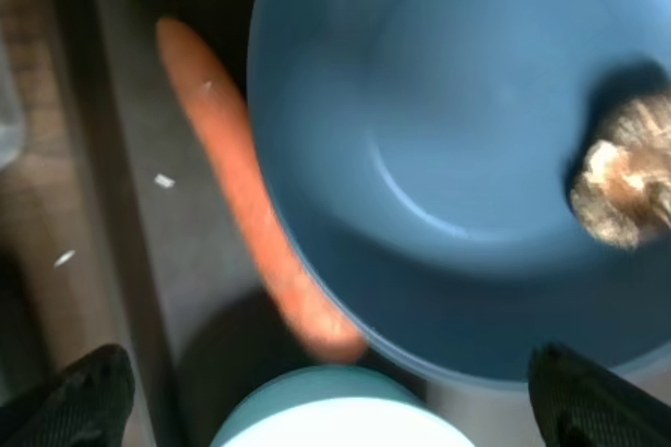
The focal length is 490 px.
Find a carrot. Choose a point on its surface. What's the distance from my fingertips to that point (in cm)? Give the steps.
Where the fingertips would meet: at (328, 369), depth ≈ 9.5 cm
Carrot: at (215, 107), depth ≈ 16.6 cm
Forward = object depth - fingertip depth = 16.6 - 9.5 = 7.1 cm
Right of the fingertips ≈ -3.9 cm
Down from the fingertips ≈ -6.4 cm
Total distance = √(forward² + right² + down²) = √(7.1² + (-3.9)² + (-6.4)²) = 10.3 cm
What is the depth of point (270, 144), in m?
0.141
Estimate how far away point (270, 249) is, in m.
0.170
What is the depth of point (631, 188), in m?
0.189
